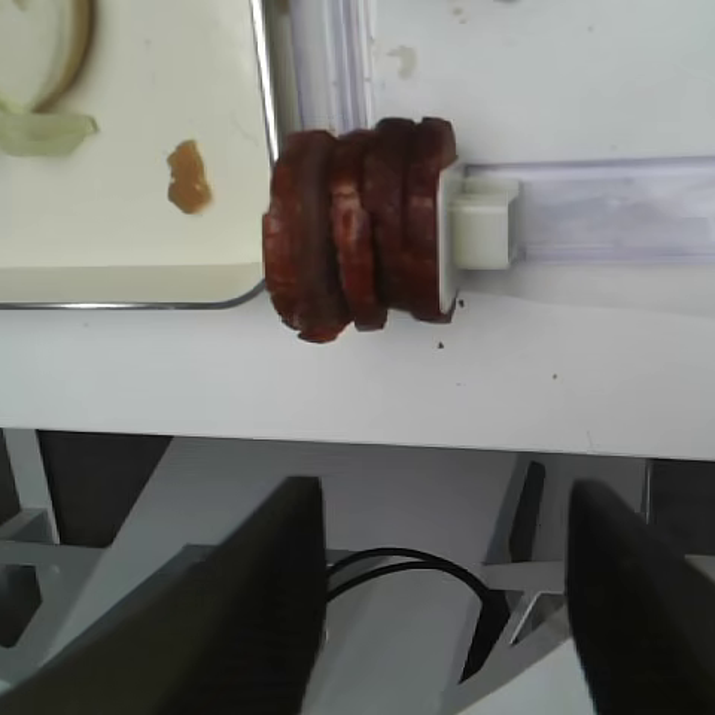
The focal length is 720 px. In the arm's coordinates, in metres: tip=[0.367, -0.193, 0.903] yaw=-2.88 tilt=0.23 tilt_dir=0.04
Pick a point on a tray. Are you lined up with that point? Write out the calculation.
Tray: pixel (81, 230)
Spot straight below the gripper: (534, 280)
Error right in the image ≈ -0.171 m
Error up in the image ≈ 0.010 m
Image right, in the arm's axes = (cos(yaw), sin(yaw)) = (cos(-2.88), sin(-2.88)) = (-0.966, -0.259)
Image up, in the arm's axes = (-sin(yaw), cos(yaw)) = (0.259, -0.966)
Move = error right × image right + error up × image up = -0.171 × (-0.966, -0.259) + 0.010 × (0.259, -0.966) = (0.168, 0.035) m
New position = tip + move = (0.367, -0.193) + (0.168, 0.035) = (0.535, -0.158) m
Length of the move = √(0.168² + 0.035²) = 0.172 m
Lined up (within 0.02 m)? 0.172 ≥ 0.02, so no
